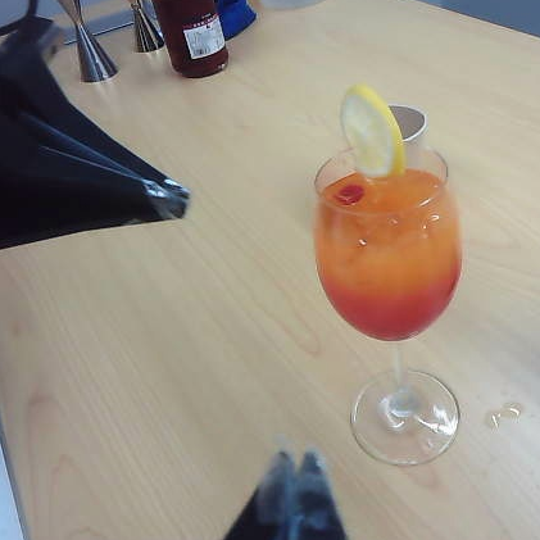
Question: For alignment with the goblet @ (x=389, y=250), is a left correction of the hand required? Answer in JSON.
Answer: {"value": false}

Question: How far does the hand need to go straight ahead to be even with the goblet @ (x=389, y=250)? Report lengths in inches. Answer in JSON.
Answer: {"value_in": 6.4}

